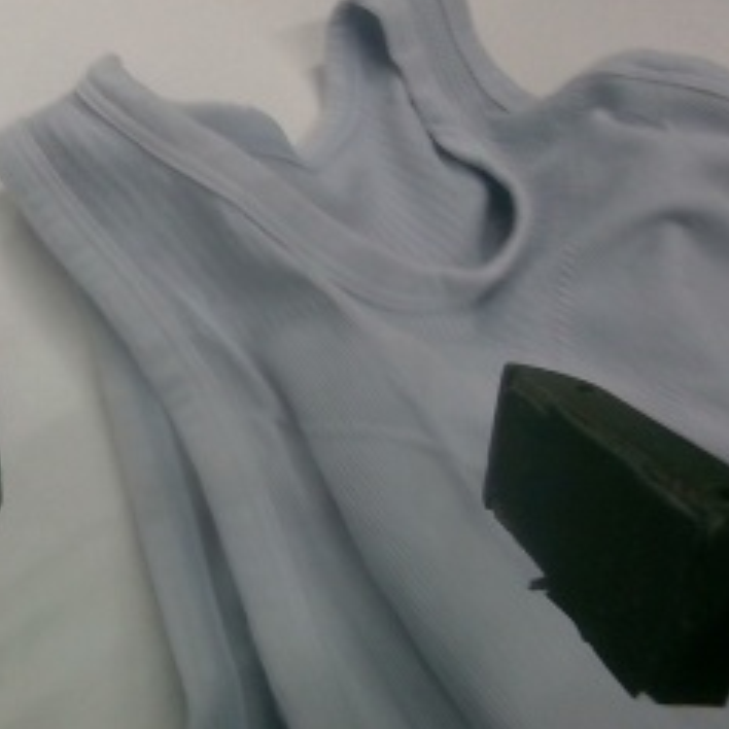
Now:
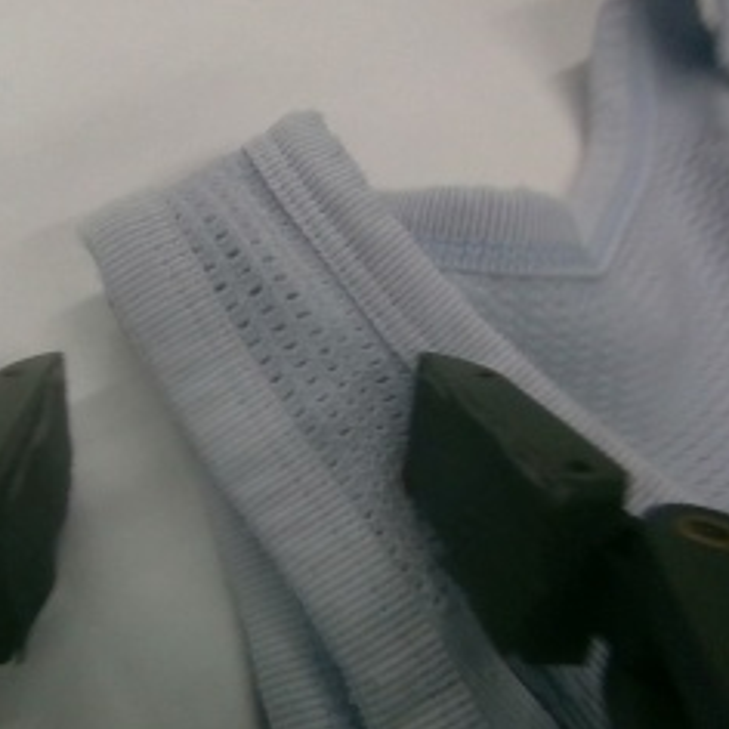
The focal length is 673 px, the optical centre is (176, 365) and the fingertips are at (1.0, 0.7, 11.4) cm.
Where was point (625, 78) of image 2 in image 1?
[344, 70]
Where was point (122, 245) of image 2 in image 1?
[9, 156]
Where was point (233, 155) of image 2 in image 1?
[70, 95]
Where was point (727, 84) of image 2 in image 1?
[397, 74]
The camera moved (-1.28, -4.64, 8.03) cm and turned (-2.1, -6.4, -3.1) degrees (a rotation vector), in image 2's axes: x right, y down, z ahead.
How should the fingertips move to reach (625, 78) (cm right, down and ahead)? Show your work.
In image 1: (344, 70)
Lens distortion: small
With the camera's turn undone = (344, 70) rotated by (2.1, 6.4, 3.1) degrees = (448, 41)
Shift in x = 448 - 625 = -177 px
Pixels from centre = 448 - 176 = 272 px
Depth = (focal length * move right - pixels from centre * move ahead) / shift = (673 * (-1.28) - 272 * 8.03) / (-177) = (-861.44 - 2184.16) / (-177) = -3045.6 / (-177) = 17.2 cm
Right of the camera = (x - centre x) * depth / focal length = (625 - 176) * 17.2 / 673 = 11.5 cm
Down from the camera = (y - centre y) * depth / focal length = (78 - 365) * 17.2 / 673 = -7.3 cm
From the fingertips = (right, down, depth) - fingertips = (11.5, -7.3, 17.2) - (1.0, 0.7, 11.4) = (10.5, -8.0, 5.8) cm
If I closed now, would that point be between the fingertips? no
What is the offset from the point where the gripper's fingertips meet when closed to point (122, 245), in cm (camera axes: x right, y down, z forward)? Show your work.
In image 1: (9, 156)
Lens distortion: small
With the camera's turn undone = (9, 156) rotated by (2.1, 6.4, 3.1) degrees = (97, 126)
Shift in y = 126 - 245 = -119 px
Pixels from centre = 126 - 365 = -239 px
Depth = (focal length * move down - pixels from centre * move ahead) / shift = (673 * (-4.64) - (-239) * 8.03) / (-119) = (-3122.72 - (-1919.17)) / (-119) = -1203.55 / (-119) = 10.1 cm
Right of the camera = (x - centre x) * depth / focal length = (122 - 176) * 10.1 / 673 = -0.8 cm
Down from the camera = (y - centre y) * depth / focal length = (245 - 365) * 10.1 / 673 = -1.8 cm
From the fingertips = (right, down, depth) - fingertips = (-0.8, -1.8, 10.1) - (1.0, 0.7, 11.4) = (-1.8, -2.5, -1.3) cm
If I closed now, would that point be between the fingertips? no
